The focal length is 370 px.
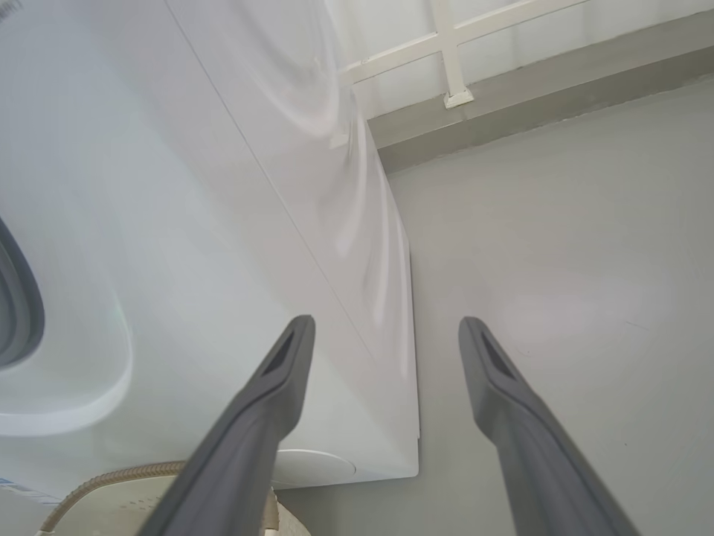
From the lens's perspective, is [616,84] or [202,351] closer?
[202,351]

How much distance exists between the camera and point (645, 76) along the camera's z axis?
78.8 cm

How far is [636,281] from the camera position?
18.80 inches

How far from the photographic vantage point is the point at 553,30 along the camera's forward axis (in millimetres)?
980

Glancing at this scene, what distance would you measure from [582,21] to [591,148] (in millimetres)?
467

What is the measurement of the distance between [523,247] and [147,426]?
0.576m

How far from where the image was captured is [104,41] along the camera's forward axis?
133mm

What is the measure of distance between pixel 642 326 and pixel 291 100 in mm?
471

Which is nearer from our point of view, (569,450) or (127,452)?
(569,450)

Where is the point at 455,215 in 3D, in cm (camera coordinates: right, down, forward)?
(20.0, -10.6, 74.8)

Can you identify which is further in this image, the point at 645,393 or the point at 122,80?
the point at 645,393

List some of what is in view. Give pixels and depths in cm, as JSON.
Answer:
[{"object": "grey-blue rubber gasket", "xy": [22, 298], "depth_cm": 24.7}]

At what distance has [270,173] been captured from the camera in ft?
0.709

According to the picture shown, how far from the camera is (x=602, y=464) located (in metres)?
0.338

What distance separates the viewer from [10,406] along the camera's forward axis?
1.138 ft

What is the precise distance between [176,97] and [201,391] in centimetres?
20.4

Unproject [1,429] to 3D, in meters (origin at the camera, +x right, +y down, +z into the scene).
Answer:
(-0.355, 0.160, 0.353)

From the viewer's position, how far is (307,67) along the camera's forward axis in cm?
34.5
